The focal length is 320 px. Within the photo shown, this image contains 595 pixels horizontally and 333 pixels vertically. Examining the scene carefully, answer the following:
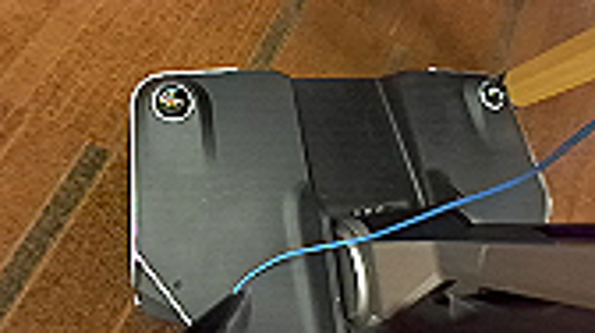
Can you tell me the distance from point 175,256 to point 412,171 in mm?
373

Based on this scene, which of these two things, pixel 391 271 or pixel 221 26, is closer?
pixel 391 271

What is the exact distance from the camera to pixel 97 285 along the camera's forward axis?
0.635 m

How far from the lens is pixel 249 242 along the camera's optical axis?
0.400 metres

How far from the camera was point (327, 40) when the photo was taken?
2.697 ft

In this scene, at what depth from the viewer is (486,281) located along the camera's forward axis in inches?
8.78

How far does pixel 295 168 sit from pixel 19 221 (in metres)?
0.556

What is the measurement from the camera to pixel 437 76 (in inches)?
22.29

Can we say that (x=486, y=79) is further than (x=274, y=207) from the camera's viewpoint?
Yes

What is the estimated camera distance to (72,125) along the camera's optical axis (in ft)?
2.144

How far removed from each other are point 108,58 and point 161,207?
19.76 inches

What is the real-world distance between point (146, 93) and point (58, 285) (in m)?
0.464

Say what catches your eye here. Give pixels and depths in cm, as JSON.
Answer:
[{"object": "wooden floor", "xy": [72, 79], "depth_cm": 68.3}]

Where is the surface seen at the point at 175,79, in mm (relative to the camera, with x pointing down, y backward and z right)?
(-119, -439, -167)

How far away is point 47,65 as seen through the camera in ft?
2.227

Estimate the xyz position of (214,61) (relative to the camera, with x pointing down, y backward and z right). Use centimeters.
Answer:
(-25.3, -77.5, -20.1)

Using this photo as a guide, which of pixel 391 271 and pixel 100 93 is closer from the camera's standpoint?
pixel 391 271

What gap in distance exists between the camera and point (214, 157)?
1.397ft
